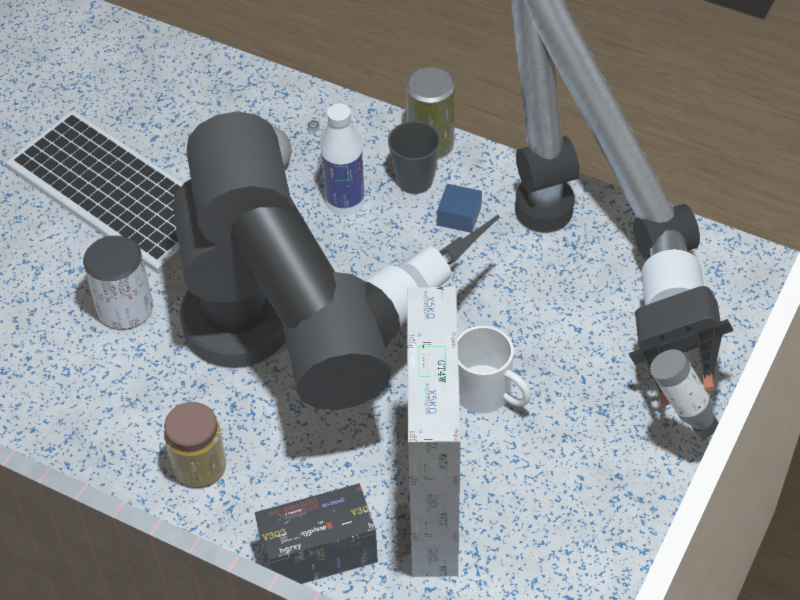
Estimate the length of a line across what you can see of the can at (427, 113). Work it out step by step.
True size: about 6.4 cm
Endpoints: (407, 113), (454, 113)
Size in pixels = 454 - 407 = 47 px
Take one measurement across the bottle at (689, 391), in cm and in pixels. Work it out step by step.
True size: about 4.1 cm
Endpoints: (671, 403), (701, 384)
Size in pixels = sqrt((701 - 671)^2 + (403 - 384)^2) = 36 px
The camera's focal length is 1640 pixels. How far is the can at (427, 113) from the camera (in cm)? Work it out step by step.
Depth = focal length * true size / size in pixels = 1640 * 6.4 / 47 = 223.3 cm
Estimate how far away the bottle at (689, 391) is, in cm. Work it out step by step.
Depth = focal length * true size / size in pixels = 1640 * 4.1 / 36 = 186.8 cm
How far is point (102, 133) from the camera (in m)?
2.323
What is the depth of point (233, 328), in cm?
207.1
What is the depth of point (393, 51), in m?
3.357
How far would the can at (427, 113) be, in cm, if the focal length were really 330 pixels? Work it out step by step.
Depth = focal length * true size / size in pixels = 330 * 6.4 / 47 = 44.9 cm
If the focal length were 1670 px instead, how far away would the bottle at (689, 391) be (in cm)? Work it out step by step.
Depth = focal length * true size / size in pixels = 1670 * 4.1 / 36 = 190.2 cm
